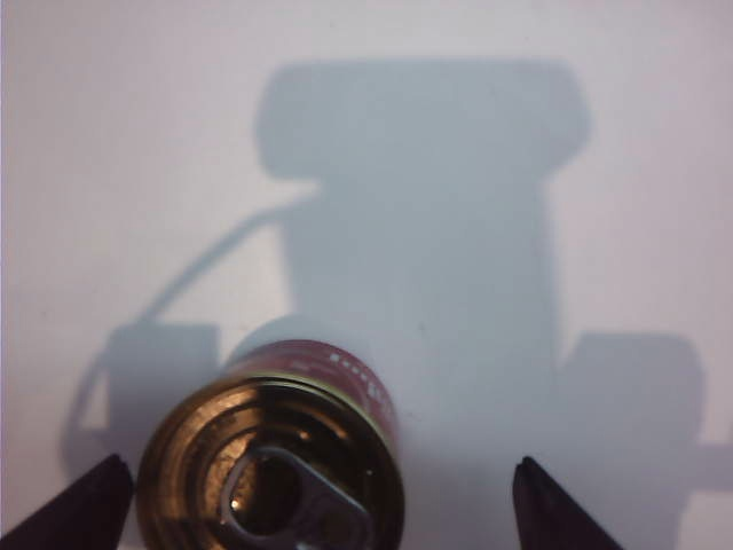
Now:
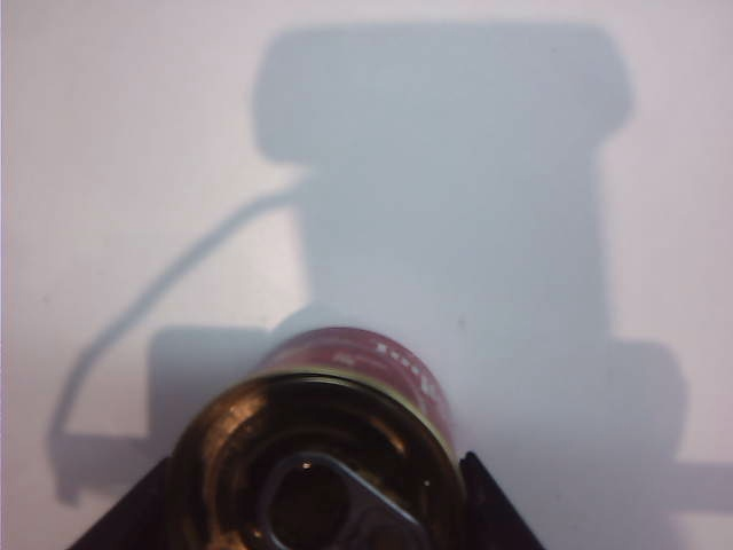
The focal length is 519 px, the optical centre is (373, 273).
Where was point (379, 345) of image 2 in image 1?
[333, 355]
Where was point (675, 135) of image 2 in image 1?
[589, 171]
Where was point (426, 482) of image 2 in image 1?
[369, 472]
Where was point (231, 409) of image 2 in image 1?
[199, 409]
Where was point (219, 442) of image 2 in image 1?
[187, 439]
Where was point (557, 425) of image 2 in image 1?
[498, 428]
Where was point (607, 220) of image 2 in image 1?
[534, 245]
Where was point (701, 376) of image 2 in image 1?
[622, 381]
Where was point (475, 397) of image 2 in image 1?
[425, 403]
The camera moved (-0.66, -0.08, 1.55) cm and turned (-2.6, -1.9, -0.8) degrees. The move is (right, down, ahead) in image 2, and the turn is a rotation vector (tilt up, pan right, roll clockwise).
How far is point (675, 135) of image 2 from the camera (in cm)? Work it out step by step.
Same point in image 1: (589, 171)
Lens distortion: small
With the camera's turn undone = (589, 171) rotated by (2.6, 1.9, 0.8) degrees = (613, 148)
Disparity in x = 613 − 675 = -62 px
Pixels from centre = 613 − 373 = 240 px
Depth = (focal length × move right − pixels from centre × move ahead) ÷ disparity = (519 × (-0.66) − 240 × 1.55) ÷ (-62) = (-342.54 − 372) ÷ (-62) = -714.54 ÷ (-62) = 11.5 cm
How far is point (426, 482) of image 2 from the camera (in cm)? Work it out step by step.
Same point in image 1: (369, 472)
Lens distortion: small
With the camera's turn undone = (369, 472) rotated by (2.6, 1.9, 0.8) degrees = (384, 446)
Disparity in x = 384 − 426 = -42 px
Pixels from centre = 384 − 373 = 11 px
Depth = (focal length × move right − pixels from centre × move ahead) ÷ disparity = (519 × (-0.66) − 11 × 1.55) ÷ (-42) = (-342.54 − 17.05) ÷ (-42) = -359.59 ÷ (-42) = 8.6 cm
